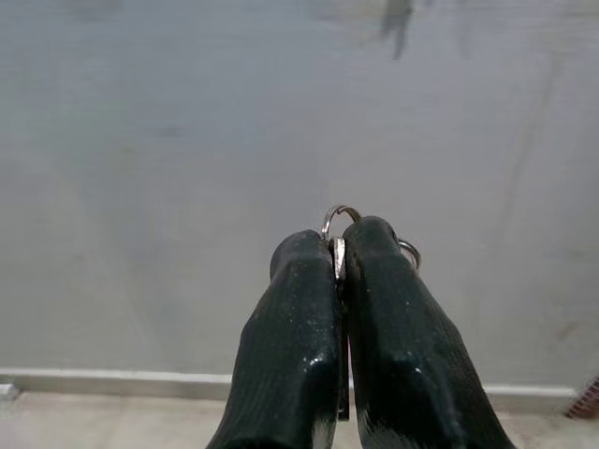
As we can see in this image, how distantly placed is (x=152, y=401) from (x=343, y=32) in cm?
86.9

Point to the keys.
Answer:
(339, 234)

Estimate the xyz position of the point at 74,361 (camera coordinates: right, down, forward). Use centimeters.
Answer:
(-50.8, 32.5, 84.2)

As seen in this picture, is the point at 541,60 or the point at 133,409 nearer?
the point at 541,60

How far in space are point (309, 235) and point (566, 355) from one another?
91.6 cm

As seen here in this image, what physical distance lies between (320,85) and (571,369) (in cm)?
79.0

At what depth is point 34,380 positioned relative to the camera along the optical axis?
87.5 centimetres

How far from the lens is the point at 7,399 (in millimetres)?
882

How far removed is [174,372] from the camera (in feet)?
2.755

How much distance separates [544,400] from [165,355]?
834 mm

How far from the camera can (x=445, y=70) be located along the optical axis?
1.552ft

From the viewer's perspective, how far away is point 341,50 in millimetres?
467

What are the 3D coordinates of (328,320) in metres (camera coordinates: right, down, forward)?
(0.005, 0.017, 0.062)

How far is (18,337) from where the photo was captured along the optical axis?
0.812 m

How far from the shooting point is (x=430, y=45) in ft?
1.504

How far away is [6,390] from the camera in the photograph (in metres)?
0.871

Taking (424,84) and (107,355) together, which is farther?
(107,355)

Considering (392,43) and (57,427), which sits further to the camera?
(57,427)
